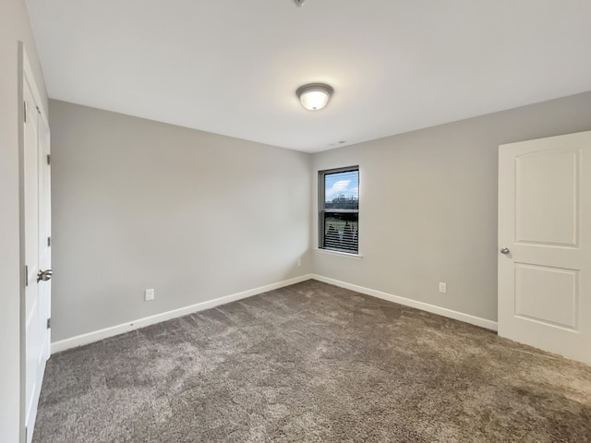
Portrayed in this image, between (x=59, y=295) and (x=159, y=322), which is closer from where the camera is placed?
(x=59, y=295)

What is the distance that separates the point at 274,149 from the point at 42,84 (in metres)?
2.76

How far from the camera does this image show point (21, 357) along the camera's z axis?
1218 millimetres

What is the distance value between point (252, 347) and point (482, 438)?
180 centimetres

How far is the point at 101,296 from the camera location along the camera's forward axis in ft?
8.77

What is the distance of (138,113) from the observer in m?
2.81

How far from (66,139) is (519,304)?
15.3 feet

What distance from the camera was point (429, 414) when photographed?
1680 mm

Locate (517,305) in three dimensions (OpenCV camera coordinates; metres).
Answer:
(2.21, 0.84, 2.60)

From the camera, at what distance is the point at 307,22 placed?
4.90ft

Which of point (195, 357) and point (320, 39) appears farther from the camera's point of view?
point (195, 357)

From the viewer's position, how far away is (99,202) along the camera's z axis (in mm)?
2658

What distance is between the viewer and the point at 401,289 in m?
3.63

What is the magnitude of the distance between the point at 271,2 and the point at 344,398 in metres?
2.47

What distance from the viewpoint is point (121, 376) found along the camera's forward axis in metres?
2.08

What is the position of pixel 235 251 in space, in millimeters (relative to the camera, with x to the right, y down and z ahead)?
(-860, 433, 3773)

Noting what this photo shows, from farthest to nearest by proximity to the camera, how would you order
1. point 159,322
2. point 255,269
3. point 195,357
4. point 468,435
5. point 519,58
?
point 255,269 → point 159,322 → point 195,357 → point 519,58 → point 468,435

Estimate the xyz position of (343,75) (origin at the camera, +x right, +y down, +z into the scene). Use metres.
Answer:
(0.37, -1.15, 2.06)

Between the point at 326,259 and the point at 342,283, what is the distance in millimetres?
511

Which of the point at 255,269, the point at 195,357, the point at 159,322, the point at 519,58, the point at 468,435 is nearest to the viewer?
the point at 468,435

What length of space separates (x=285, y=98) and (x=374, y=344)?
252cm

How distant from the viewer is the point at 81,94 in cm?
235
